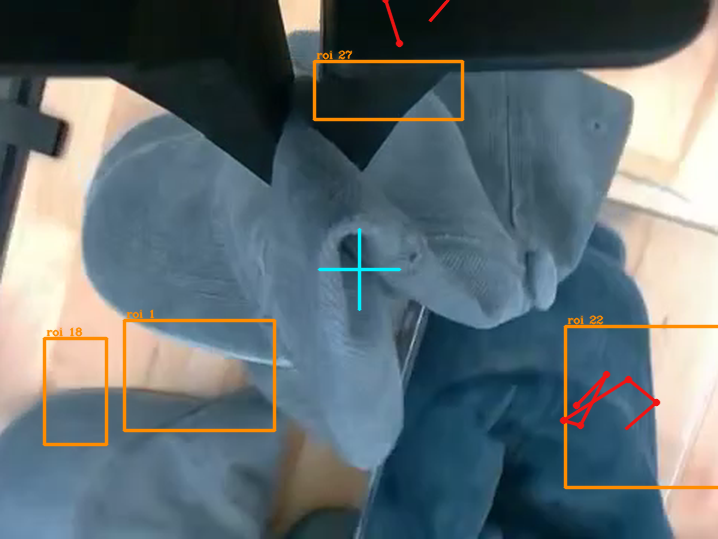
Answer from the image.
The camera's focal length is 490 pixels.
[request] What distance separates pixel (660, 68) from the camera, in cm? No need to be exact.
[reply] Depth: 32 cm.
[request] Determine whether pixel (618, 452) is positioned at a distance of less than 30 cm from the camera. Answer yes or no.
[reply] Yes
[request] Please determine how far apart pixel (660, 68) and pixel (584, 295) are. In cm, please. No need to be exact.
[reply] Best guess: 19 cm.
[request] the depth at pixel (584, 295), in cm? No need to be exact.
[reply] Depth: 25 cm.
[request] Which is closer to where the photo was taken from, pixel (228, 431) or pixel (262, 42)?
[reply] The nearer one is pixel (262, 42).
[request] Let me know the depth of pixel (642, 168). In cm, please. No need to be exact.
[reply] The camera is 33 cm from pixel (642, 168).
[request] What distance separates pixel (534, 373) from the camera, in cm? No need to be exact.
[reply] Estimated at 24 cm.
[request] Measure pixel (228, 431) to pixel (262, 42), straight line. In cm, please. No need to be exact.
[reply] My estimate is 26 cm.
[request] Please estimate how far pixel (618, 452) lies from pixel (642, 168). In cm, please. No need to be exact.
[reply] ~20 cm
